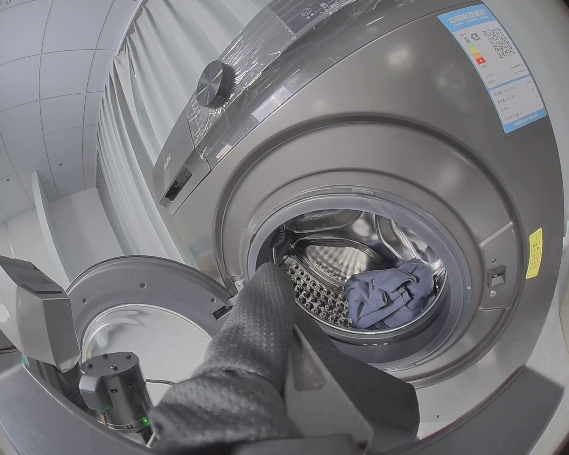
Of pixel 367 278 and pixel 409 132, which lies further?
pixel 367 278

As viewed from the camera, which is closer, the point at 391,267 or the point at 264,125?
the point at 264,125

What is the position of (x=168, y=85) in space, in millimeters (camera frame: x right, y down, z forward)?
(-722, -907, 827)

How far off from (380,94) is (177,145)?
29.8 centimetres

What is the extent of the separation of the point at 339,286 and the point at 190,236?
1.527 ft

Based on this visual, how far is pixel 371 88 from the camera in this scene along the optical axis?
0.401 feet

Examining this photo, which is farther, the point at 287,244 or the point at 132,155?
the point at 132,155

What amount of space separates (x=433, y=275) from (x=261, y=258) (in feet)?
1.397

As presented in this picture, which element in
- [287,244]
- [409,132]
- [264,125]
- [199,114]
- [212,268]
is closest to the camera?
[409,132]

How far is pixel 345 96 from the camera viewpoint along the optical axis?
13.4 cm

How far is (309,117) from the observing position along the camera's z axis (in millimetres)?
157

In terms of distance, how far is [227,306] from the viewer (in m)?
0.317

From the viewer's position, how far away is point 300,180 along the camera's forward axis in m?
0.202

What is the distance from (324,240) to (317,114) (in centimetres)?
43.3

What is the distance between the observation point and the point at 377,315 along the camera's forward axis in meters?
0.372

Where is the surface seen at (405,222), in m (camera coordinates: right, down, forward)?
(0.115, -0.004, 0.157)

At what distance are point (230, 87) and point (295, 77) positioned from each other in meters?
0.080

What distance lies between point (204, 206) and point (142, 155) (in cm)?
135.6

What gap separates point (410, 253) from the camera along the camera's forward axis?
425mm

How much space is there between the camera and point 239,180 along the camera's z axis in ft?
0.777

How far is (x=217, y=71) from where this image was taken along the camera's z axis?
160 mm

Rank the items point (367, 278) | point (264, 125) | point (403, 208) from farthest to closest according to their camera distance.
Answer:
point (367, 278)
point (264, 125)
point (403, 208)

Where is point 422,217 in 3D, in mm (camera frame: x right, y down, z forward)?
(129, -9, 148)
